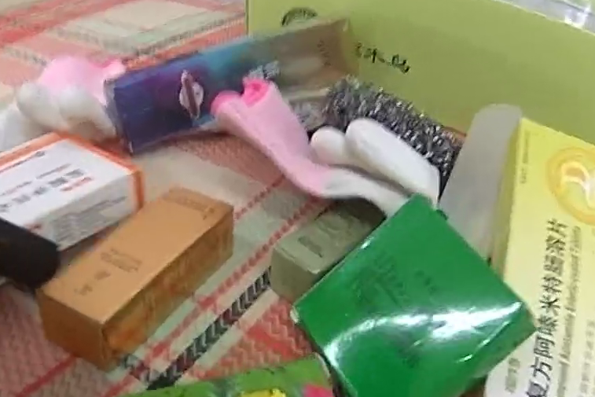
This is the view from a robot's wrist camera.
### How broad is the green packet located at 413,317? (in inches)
Around 2.3 inches, I'd say.

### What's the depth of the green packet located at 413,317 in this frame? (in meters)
That's 0.176 meters.

